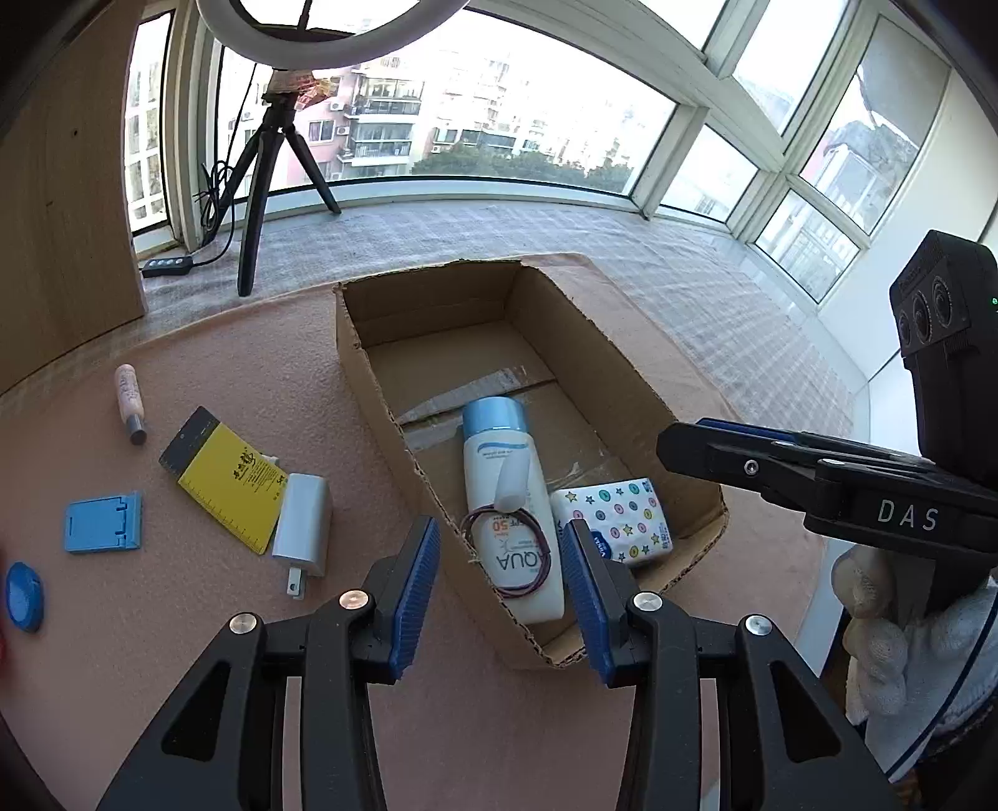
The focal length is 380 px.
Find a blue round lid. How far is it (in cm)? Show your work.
Location: (490, 412)
Opposite edges: (463, 420), (523, 412)
Span in the image = √((523 - 463)² + (420 - 412)²) = 61 px
Actual span ≈ 4.0 cm
Depth = focal length · actual span / span in the image = 380 · 4.0 / 61 = 24.9 cm
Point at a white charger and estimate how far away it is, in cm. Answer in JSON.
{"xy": [306, 508], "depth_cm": 17.3}
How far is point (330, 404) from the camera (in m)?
0.250
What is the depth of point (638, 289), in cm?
50.6
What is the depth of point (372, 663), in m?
0.064
